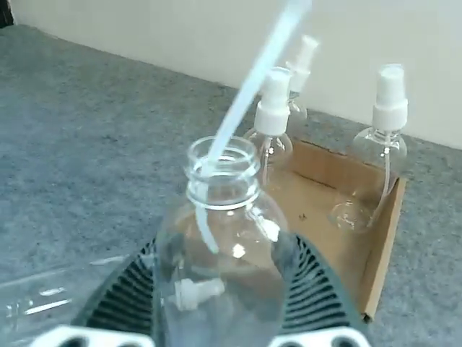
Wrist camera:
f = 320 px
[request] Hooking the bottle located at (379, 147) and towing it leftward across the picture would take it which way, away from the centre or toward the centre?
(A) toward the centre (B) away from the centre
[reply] (A)
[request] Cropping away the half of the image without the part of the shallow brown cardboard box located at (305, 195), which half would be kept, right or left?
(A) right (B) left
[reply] (A)
